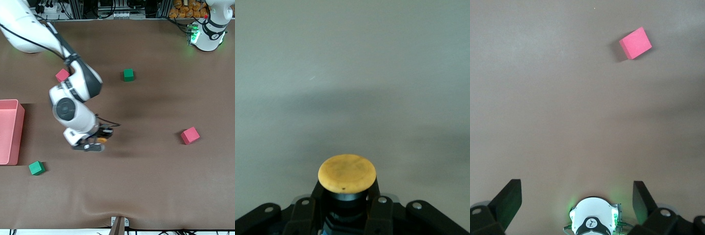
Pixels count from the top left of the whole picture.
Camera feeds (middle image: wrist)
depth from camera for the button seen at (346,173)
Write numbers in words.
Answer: Thirteen centimetres.
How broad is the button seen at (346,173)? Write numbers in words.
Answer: Four centimetres.
